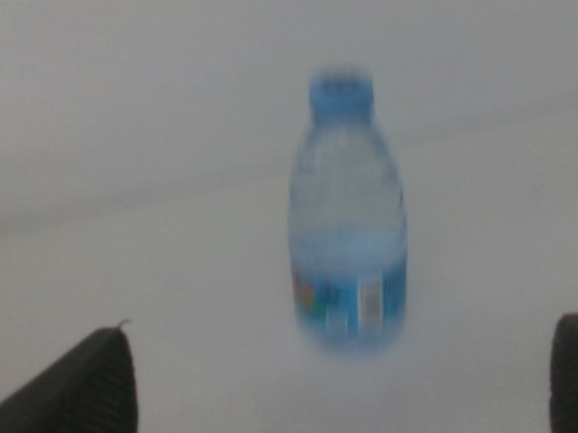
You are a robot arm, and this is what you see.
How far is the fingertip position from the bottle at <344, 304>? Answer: Roughly 24.2 cm.
